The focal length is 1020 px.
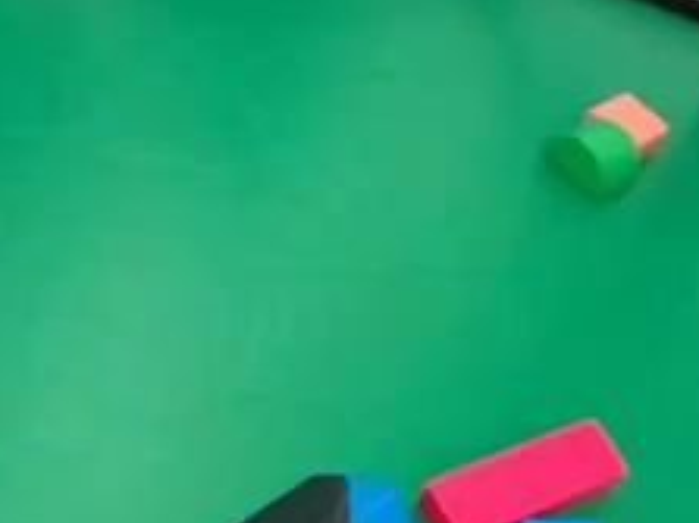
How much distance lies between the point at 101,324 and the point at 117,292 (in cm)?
1.5

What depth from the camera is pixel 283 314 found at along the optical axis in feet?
1.32

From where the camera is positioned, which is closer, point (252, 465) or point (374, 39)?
point (252, 465)

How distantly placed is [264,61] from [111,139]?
0.09 metres

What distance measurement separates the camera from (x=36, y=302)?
0.38 meters

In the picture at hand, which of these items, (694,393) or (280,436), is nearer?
(280,436)

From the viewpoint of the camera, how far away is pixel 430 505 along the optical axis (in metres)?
0.35

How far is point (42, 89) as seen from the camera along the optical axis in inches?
17.49

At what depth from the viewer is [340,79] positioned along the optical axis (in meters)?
0.50

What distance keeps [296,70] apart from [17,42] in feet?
0.40

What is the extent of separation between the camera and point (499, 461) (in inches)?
14.00

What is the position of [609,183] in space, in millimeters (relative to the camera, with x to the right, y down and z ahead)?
(124, -37, 480)

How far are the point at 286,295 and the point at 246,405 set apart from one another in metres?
0.05

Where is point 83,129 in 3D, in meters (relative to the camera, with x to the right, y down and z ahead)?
(-0.108, -0.053, 0.436)

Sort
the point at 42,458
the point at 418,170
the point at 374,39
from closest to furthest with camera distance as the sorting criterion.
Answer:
the point at 42,458, the point at 418,170, the point at 374,39

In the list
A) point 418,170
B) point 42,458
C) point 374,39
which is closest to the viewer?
point 42,458

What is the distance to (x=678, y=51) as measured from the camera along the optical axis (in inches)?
23.52

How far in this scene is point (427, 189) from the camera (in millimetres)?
466

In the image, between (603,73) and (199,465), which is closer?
(199,465)

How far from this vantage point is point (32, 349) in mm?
365

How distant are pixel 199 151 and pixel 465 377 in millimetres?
149

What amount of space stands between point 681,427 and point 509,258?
0.11 meters

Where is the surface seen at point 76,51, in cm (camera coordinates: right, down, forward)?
(-11.7, -9.0, 46.5)
